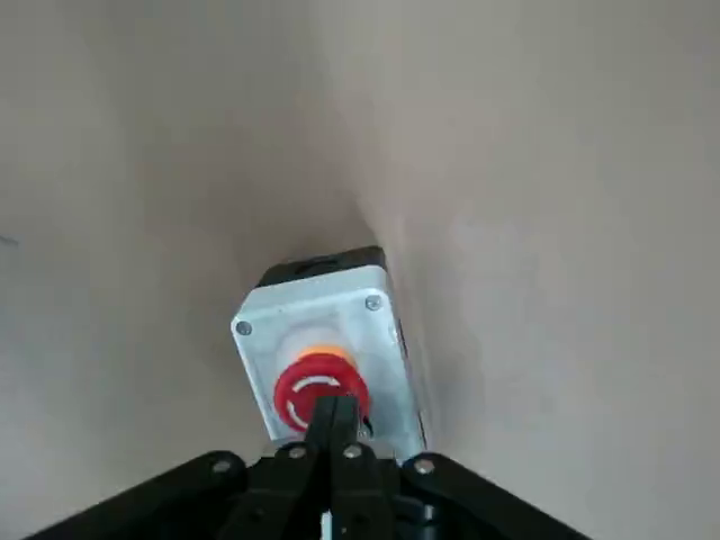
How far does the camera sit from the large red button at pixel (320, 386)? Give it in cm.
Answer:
17.7 centimeters.
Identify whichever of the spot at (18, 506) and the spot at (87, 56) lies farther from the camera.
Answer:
The spot at (18, 506).
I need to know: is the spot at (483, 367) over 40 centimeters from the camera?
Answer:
No.
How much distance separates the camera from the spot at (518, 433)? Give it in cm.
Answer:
28.8 centimeters.
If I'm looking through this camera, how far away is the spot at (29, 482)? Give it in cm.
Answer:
31.4 centimeters.
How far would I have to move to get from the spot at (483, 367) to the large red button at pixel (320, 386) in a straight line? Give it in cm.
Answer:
13.3 centimeters.
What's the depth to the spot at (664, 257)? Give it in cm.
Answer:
24.3 centimeters.
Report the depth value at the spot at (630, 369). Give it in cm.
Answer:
26.9 centimeters.
